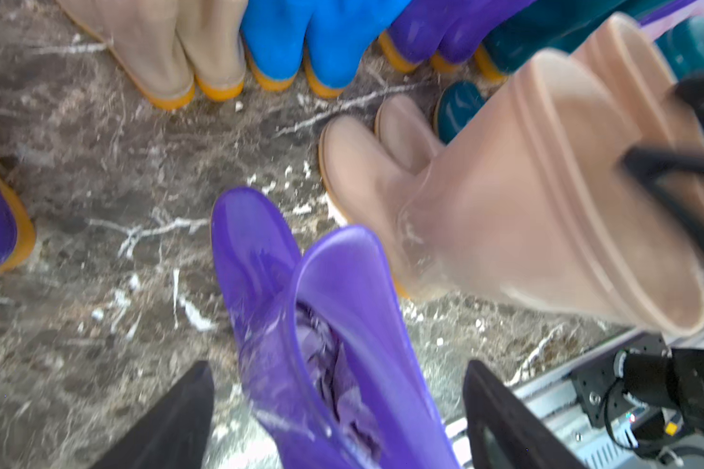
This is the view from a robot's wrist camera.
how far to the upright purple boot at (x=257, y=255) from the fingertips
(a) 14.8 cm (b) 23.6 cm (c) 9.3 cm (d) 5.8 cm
b
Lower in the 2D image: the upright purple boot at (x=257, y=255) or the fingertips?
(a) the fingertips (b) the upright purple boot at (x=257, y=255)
a
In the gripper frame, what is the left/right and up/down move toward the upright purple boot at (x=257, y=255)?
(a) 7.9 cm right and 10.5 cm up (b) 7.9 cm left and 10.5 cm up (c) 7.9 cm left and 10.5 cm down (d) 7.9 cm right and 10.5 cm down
c
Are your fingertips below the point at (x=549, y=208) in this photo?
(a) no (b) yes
b
